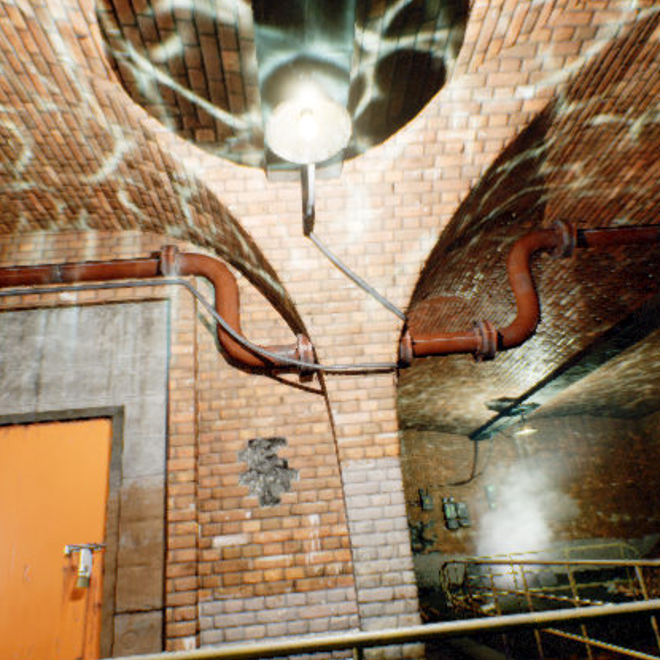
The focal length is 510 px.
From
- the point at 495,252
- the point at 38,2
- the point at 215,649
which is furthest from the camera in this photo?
the point at 495,252

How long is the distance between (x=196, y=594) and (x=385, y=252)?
3007 millimetres

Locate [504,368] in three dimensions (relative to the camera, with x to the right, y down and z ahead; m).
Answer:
(3.33, 0.76, 9.82)

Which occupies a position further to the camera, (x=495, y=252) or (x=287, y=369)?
(x=495, y=252)

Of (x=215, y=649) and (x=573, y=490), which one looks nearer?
(x=215, y=649)

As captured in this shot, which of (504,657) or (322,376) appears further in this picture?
(504,657)

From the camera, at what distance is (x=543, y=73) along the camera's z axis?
12.4 feet

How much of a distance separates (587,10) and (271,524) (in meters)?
4.24

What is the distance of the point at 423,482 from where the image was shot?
547 inches

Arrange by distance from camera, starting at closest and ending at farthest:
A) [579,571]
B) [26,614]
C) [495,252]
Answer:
1. [26,614]
2. [495,252]
3. [579,571]

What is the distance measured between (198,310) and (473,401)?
28.2ft

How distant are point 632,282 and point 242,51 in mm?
5866

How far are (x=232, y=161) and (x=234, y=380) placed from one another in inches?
70.9

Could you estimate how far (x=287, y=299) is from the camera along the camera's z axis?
4.38m

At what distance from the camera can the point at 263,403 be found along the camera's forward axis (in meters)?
4.34

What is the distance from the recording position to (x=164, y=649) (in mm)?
3460

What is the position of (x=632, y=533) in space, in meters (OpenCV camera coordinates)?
(8.05, 5.47, 13.61)

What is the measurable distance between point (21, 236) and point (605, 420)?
50.1ft

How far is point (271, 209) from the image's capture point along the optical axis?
4.07 meters

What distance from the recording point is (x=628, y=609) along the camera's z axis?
1.78m

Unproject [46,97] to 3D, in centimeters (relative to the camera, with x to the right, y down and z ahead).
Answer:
(-200, -163, 360)

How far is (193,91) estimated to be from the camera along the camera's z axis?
3462 mm

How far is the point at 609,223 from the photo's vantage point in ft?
19.0
